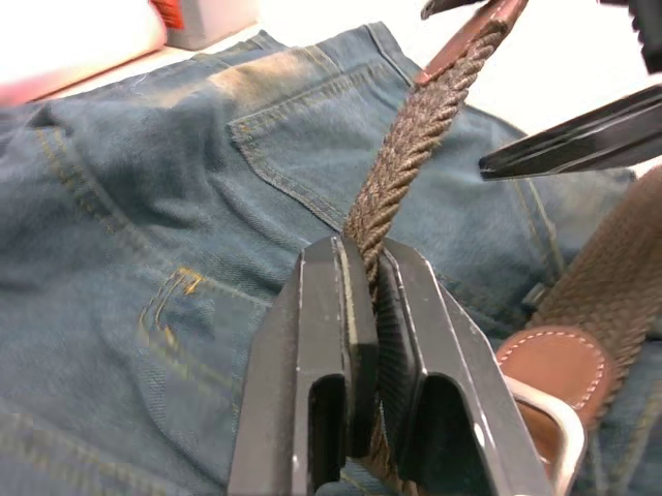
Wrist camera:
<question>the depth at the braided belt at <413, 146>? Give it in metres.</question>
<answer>Approximately 0.078 metres.</answer>
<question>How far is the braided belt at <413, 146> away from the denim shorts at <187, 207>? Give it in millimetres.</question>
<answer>Approximately 164 millimetres.</answer>
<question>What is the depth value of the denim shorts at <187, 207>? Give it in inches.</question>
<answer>Approximately 8.4 inches.</answer>
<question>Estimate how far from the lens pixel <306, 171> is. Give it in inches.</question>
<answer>Approximately 9.7 inches.</answer>
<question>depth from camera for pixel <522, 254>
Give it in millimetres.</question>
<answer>Approximately 188 millimetres.</answer>
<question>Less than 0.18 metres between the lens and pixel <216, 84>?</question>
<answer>Nope.</answer>
